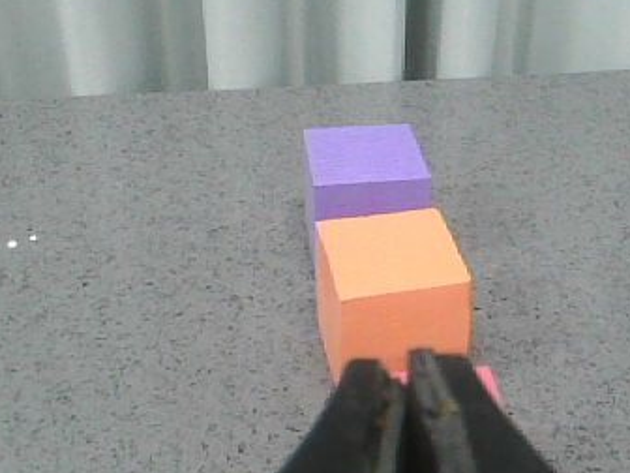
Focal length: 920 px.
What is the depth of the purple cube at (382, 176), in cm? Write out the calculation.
Actual span ≈ 6.3 cm
Endpoints: (308, 182), (429, 173)
Span in the image = sqrt((429 - 308)^2 + (182 - 173)^2) = 121 px
Depth = focal length * actual span / span in the image = 920 * 6.3 / 121 = 47.9 cm
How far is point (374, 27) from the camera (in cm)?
68.7
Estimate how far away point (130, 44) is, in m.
0.67
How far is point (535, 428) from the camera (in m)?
0.41
